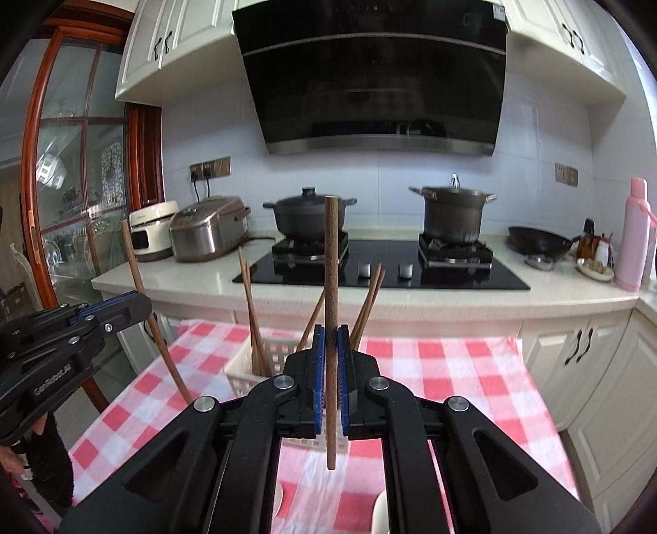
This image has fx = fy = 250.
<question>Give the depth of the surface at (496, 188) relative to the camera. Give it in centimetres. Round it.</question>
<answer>90 centimetres.</answer>
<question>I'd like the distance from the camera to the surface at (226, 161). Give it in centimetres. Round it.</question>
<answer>107 centimetres.</answer>
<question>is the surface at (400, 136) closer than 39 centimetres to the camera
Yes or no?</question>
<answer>No.</answer>
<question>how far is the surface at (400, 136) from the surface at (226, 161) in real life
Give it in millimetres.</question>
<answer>799 millimetres.</answer>
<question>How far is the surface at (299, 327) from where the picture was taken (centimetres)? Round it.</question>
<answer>59 centimetres.</answer>
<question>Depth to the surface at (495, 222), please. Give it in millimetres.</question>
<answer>950 millimetres.</answer>
